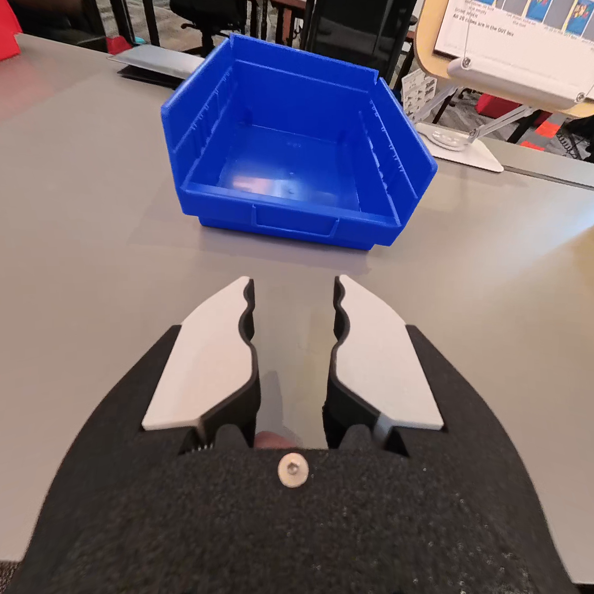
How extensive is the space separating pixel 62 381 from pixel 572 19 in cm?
72.3

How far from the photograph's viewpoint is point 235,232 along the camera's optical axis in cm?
26.0

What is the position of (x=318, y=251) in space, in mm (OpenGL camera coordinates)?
(23, 48, -267)

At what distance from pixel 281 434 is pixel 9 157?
39.3 centimetres

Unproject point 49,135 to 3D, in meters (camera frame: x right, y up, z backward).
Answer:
(-0.297, 0.194, -0.299)

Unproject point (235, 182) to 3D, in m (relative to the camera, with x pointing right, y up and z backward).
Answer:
(-0.076, 0.142, -0.309)

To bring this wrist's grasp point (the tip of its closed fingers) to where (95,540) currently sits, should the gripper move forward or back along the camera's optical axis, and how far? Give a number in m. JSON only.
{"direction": "back", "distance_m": 0.103}

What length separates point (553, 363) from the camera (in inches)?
9.28

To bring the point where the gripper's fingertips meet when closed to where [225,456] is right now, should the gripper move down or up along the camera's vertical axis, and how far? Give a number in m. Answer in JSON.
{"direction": "down", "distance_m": 0.042}

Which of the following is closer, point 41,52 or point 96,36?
point 41,52

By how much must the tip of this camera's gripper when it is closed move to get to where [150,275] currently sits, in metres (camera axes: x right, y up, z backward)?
(-0.123, 0.009, -0.068)

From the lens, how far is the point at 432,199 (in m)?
0.381

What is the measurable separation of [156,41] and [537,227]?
3.707ft

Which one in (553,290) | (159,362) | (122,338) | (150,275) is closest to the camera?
(159,362)

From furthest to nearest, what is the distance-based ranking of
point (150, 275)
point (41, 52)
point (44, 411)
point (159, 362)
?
point (41, 52) → point (150, 275) → point (44, 411) → point (159, 362)

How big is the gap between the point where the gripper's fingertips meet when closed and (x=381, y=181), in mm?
204

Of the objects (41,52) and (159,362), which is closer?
(159,362)

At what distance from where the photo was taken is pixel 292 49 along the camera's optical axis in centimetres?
34.5

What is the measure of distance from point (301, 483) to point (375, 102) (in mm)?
440

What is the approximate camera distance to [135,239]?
231 millimetres

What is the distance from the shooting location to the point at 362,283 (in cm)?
25.1

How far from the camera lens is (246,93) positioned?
0.380 m

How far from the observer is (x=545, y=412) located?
204 mm

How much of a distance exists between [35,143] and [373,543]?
454mm

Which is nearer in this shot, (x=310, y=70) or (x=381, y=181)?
(x=381, y=181)

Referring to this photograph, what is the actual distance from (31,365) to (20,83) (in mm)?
518

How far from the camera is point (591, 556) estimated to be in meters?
0.152
